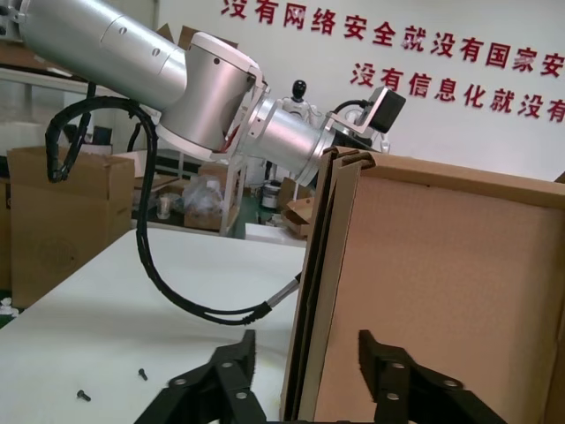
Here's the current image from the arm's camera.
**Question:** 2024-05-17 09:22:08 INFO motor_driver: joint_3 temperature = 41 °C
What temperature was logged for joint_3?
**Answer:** The temperature logged for joint_3 was 41 °C.

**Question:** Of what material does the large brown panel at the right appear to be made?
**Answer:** Corrugated cardboard.

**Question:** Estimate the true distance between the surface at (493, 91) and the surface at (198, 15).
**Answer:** About 361.7 centimetres

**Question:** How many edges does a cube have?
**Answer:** Twelve edges.

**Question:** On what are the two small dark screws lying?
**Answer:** On the white tabletop.

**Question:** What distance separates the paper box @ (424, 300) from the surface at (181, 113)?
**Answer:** About 28.9 centimetres

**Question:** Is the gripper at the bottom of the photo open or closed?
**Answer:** Open.

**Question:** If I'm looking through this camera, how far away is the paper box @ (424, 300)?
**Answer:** About 23.0 centimetres

